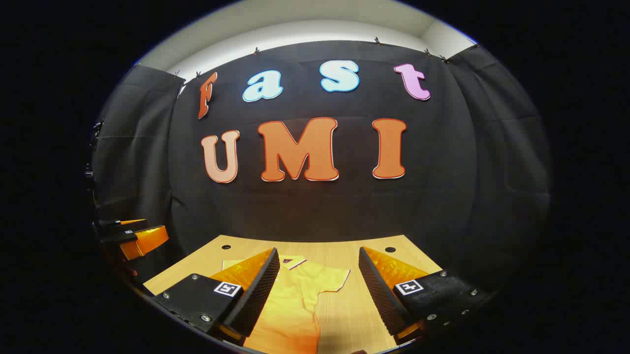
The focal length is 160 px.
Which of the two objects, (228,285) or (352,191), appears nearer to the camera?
(228,285)

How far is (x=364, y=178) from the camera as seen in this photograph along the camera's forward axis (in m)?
0.71

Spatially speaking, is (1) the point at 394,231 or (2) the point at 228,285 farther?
(1) the point at 394,231

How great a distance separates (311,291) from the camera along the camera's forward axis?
1.277ft

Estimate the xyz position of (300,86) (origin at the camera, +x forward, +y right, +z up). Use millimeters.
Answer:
(653, -74, 531)

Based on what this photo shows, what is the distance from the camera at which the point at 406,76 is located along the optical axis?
0.56 metres

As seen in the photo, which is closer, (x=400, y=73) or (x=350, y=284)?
(x=350, y=284)

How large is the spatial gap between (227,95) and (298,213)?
2.818 feet

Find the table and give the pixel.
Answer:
[354, 308]

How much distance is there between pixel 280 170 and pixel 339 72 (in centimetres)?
65.6

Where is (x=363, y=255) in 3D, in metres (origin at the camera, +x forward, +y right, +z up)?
(0.129, 0.045, -0.080)

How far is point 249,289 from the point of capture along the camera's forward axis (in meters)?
0.07

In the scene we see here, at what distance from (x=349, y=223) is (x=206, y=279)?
0.77 meters

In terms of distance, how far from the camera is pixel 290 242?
81.2 cm

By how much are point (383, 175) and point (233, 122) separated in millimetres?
828

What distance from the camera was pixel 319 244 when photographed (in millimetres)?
780

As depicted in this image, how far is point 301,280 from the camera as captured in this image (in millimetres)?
444

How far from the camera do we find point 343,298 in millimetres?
344
